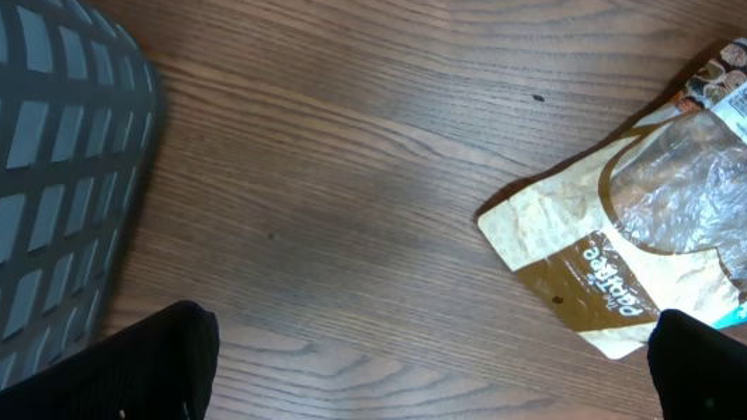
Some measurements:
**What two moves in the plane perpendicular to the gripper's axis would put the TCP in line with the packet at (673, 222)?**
right: 15.0 cm / down: 8.1 cm

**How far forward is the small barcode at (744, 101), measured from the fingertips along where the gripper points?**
20.6 cm

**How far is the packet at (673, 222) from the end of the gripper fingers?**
23.8 cm

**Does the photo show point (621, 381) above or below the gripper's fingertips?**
below

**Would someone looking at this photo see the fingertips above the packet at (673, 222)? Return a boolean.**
false

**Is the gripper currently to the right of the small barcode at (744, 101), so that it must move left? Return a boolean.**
false

